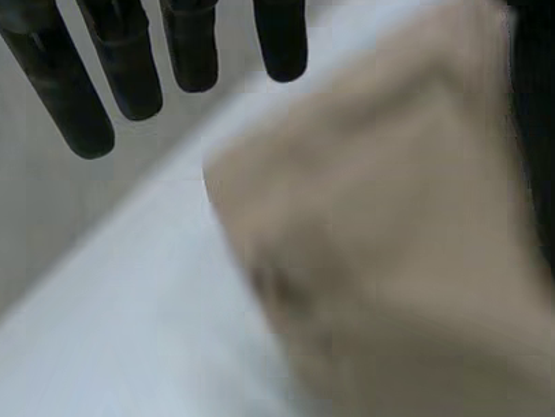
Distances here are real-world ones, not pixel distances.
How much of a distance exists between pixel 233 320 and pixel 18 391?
240 millimetres

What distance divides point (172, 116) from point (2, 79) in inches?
7.88

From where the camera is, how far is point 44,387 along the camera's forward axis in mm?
423

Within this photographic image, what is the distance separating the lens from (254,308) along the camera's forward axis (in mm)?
333

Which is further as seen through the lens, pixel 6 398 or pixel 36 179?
pixel 36 179

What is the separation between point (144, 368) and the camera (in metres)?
0.353

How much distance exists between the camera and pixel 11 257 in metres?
0.645

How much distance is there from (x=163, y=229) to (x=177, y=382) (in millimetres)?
220

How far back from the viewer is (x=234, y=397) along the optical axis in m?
0.283

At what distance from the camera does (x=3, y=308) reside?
64.6 centimetres

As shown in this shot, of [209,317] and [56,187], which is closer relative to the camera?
[209,317]

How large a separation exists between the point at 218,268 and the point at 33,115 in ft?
1.217

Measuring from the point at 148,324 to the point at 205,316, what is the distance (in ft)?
0.204

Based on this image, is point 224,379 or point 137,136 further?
point 137,136

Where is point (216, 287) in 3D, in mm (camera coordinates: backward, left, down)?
(-377, 43, 56)

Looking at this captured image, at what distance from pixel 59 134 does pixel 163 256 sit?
10.85 inches

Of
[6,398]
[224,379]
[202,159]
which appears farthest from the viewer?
[202,159]

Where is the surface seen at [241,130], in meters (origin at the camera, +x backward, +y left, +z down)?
(-0.596, 0.039, -0.084)

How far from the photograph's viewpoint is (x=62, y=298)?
552mm

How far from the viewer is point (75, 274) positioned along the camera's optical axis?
0.584 m

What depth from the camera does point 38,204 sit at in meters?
0.652

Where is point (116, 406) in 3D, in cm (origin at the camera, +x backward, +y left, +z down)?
(-33.7, 10.3, 12.7)

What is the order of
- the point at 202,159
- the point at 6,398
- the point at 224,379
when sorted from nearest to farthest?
the point at 224,379 → the point at 6,398 → the point at 202,159
